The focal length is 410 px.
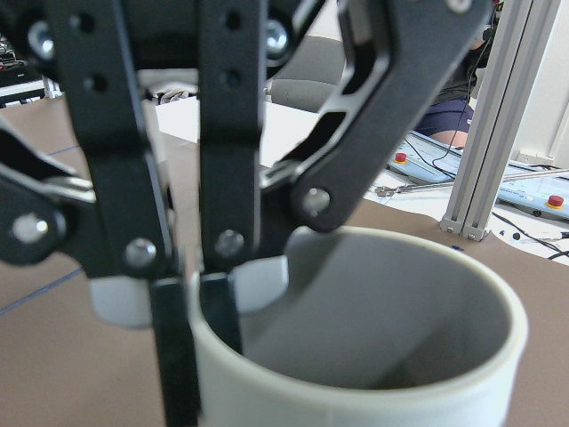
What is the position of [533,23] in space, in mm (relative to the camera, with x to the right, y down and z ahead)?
(297, -226, 490)

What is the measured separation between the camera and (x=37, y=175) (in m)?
0.10

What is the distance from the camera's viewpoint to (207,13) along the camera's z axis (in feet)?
0.25

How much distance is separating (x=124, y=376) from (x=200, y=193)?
0.39 meters

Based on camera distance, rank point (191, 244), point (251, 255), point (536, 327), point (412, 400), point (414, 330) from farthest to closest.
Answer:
point (191, 244) → point (536, 327) → point (414, 330) → point (251, 255) → point (412, 400)

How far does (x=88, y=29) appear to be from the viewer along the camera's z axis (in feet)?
0.25

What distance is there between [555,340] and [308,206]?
1.697ft

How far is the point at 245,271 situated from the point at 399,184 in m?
0.97

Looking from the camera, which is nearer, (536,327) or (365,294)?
(365,294)

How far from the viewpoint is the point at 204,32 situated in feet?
0.25

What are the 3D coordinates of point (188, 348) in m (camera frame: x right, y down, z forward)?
(-0.024, 0.034, 0.102)

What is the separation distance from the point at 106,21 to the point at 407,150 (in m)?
1.15

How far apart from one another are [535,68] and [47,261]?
0.69m

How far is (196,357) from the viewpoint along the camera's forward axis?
9.9 cm

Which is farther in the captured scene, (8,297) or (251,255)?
(8,297)

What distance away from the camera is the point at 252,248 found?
0.313 feet

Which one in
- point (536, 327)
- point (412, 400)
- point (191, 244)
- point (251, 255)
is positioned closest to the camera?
point (412, 400)

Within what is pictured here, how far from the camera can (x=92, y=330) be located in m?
0.47

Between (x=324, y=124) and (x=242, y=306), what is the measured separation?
0.165 feet

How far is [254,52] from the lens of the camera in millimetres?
80

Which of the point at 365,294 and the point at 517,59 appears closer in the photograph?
the point at 365,294

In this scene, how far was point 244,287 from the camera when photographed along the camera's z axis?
0.10 metres

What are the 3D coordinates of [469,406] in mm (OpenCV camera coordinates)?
(35, 37, 77)
